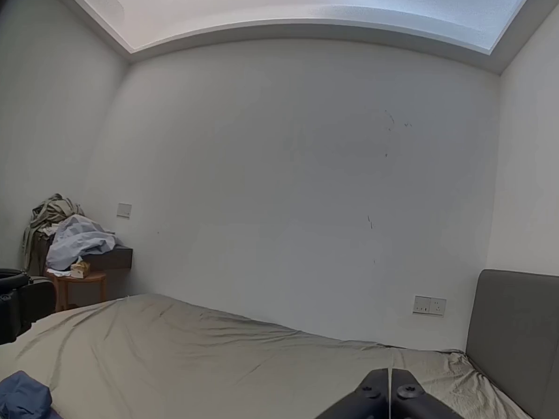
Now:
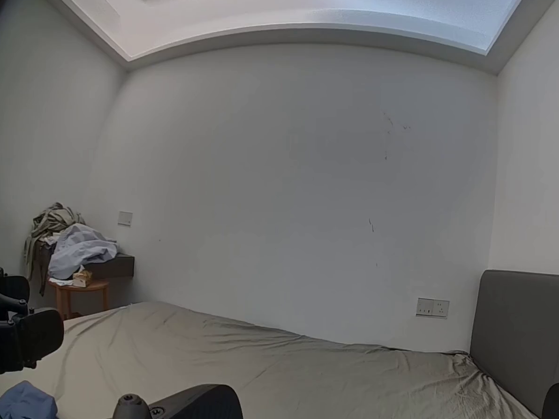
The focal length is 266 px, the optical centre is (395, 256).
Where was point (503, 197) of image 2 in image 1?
[502, 197]
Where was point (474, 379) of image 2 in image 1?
[469, 378]
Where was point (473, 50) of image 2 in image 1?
[476, 49]
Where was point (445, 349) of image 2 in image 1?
[441, 347]
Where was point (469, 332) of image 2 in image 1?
[465, 331]
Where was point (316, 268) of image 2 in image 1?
[314, 264]
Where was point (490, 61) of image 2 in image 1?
[493, 60]
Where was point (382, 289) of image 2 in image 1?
[380, 286]
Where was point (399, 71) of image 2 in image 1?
[401, 68]
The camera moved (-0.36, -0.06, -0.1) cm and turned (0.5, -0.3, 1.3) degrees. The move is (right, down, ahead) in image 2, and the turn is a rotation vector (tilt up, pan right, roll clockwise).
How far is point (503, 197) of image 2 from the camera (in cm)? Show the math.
Match in image 1: (502, 197)
Lens distortion: too large to triangulate
Estimated depth ≈ 135.3 cm
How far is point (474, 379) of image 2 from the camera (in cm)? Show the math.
Match in image 1: (469, 378)
Lens distortion: too large to triangulate
Estimated depth ≈ 107.3 cm
